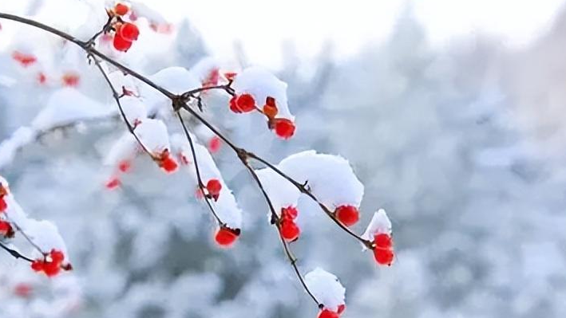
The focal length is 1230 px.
Prompt: What's the distance from my viewpoint to the snow cap on berries at (326, 177) (millimeters)? Digits only.
Response: 412

Prompt: length the snow cap on berries at (326, 177) please
Answer in millimeters. Digits only.
Response: 29

Prompt: Looking at this picture, how long is the cluster of red berries at (266, 110) (millimeters)? Digits only.
Response: 23

